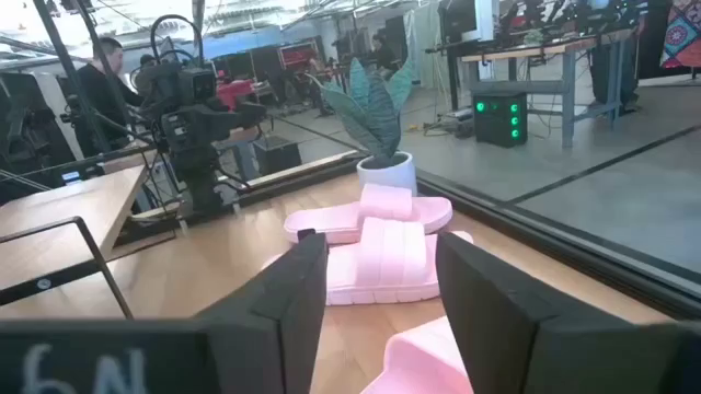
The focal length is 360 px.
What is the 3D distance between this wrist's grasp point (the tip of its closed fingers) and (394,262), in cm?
26.1

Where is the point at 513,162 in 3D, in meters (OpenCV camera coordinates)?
(1.491, -0.298, 3.221)

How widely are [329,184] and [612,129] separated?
3.849m

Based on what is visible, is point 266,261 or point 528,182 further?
point 528,182

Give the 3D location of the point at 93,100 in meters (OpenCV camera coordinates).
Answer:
(-1.475, -0.548, 2.021)

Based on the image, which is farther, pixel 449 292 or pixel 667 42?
pixel 667 42

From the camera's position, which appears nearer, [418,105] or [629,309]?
[629,309]

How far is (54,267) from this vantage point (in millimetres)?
267

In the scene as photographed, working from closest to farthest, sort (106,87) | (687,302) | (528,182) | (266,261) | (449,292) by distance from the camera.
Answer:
(449,292) < (687,302) < (266,261) < (106,87) < (528,182)

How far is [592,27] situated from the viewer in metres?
3.320

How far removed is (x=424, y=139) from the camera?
178.58 inches

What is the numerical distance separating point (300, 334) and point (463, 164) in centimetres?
353.6

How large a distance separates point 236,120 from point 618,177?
9.611 feet

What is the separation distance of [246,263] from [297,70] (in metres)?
4.505

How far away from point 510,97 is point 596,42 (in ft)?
2.901

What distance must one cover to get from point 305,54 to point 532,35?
2.661m

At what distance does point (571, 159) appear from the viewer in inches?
118.62

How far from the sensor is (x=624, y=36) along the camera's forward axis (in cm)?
343.4

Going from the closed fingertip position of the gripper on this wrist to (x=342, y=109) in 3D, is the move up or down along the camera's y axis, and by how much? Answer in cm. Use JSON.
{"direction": "up", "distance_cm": 14.9}

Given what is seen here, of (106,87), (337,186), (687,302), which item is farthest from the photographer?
(106,87)

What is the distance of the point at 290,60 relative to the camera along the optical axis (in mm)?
4580

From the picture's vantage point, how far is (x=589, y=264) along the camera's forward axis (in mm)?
350

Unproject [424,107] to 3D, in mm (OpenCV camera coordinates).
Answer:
(1017, -1190, 4822)

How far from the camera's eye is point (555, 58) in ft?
11.098

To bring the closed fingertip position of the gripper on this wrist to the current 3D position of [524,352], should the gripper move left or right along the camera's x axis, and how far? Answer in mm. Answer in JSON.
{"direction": "right", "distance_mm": 20}

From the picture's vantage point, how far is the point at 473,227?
47.7 cm

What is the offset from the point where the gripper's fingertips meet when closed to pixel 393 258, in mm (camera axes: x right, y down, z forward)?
(35, 47, 255)
